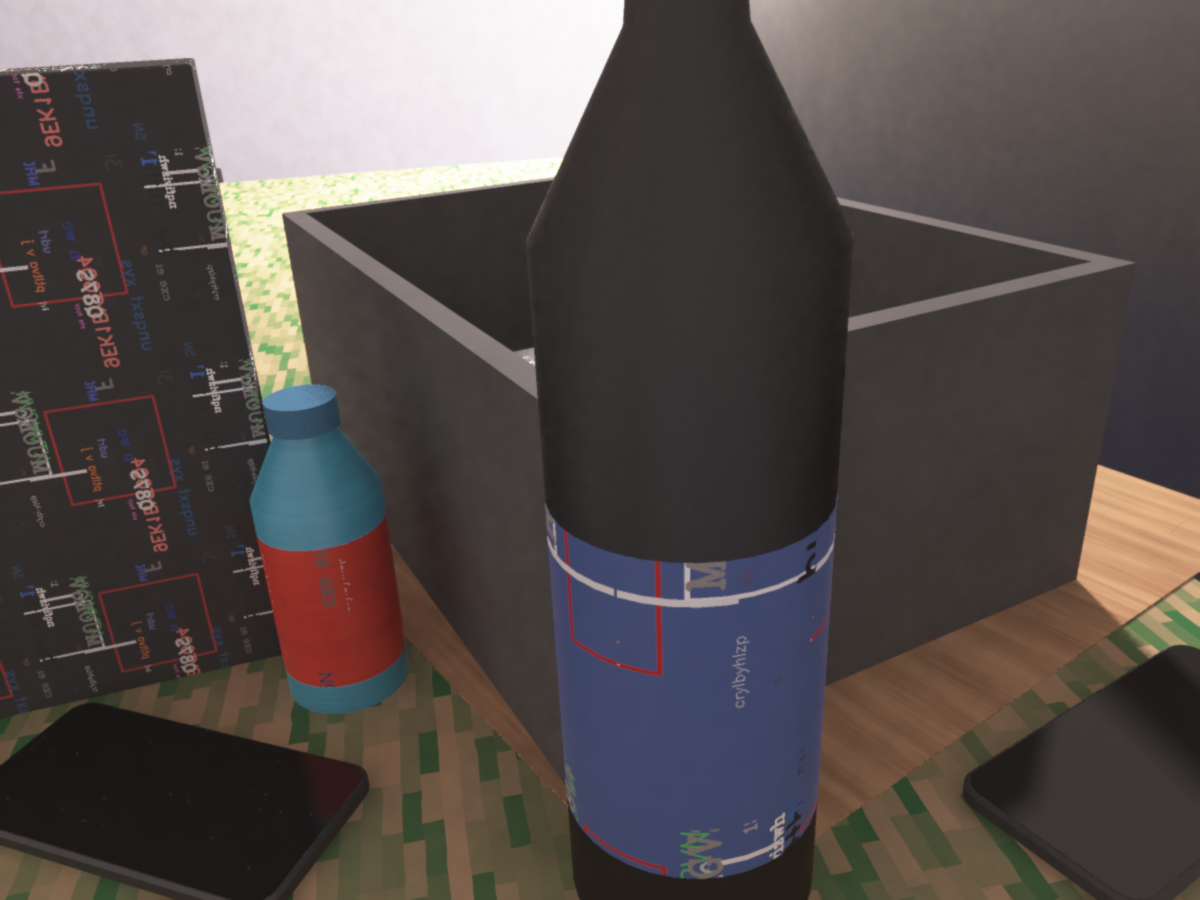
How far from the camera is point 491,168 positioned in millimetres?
1858

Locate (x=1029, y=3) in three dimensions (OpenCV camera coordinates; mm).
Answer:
(425, -442, 983)

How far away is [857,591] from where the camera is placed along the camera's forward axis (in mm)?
442

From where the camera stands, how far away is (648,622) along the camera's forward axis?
27.4 cm

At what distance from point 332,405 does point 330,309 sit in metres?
0.190

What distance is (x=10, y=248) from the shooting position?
0.388 metres

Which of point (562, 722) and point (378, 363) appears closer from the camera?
point (562, 722)

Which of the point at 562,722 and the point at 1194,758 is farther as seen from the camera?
the point at 1194,758

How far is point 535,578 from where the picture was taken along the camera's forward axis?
14.90 inches

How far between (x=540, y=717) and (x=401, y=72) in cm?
368.1

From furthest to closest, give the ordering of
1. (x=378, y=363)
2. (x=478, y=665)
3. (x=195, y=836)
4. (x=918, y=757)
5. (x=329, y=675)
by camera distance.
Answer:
(x=378, y=363)
(x=478, y=665)
(x=329, y=675)
(x=918, y=757)
(x=195, y=836)

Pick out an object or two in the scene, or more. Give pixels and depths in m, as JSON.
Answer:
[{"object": "bottle", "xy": [327, 557], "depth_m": 0.420}]

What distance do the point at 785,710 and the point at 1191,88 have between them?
0.752 metres

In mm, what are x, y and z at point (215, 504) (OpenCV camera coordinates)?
(-176, 25, 455)

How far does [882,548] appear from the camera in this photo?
0.440 meters

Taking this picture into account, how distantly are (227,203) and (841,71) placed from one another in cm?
99.5

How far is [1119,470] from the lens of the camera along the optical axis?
0.938m

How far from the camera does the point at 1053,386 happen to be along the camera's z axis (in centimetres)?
45.8
